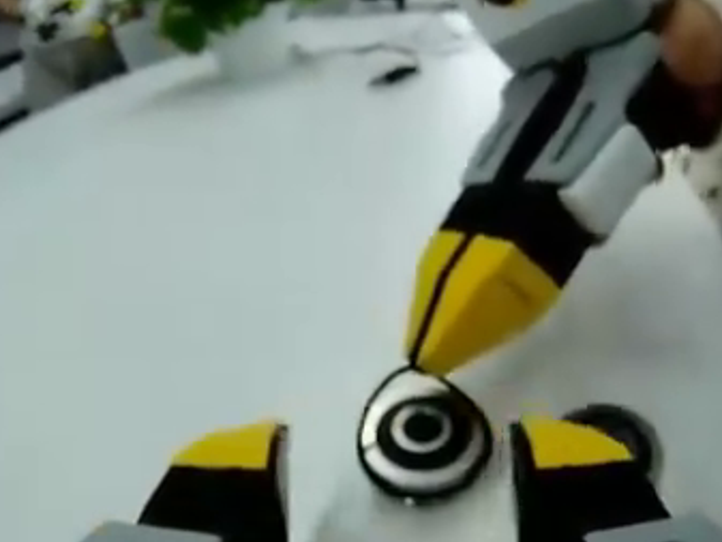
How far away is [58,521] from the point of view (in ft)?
0.428

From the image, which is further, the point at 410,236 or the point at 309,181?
the point at 309,181

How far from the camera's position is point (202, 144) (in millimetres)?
462

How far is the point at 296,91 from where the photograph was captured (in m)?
0.613

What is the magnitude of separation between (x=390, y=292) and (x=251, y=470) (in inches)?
5.96

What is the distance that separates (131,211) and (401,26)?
107.1cm

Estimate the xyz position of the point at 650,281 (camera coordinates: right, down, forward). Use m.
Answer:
(0.156, 0.010, 0.212)

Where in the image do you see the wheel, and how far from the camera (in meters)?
[425, 429], 0.142 meters

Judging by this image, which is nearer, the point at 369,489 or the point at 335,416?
the point at 369,489

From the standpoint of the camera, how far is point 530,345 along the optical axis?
0.629ft

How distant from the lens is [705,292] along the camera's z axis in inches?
7.75

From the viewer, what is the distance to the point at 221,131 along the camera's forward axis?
495 millimetres

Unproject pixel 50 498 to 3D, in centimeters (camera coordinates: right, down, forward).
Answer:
(-12.8, 9.8, 13.9)

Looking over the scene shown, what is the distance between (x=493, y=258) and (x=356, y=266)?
0.131m

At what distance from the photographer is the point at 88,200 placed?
375mm

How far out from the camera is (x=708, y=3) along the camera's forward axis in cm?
11.7

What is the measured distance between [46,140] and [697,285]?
0.857 meters

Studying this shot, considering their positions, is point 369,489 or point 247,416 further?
point 247,416
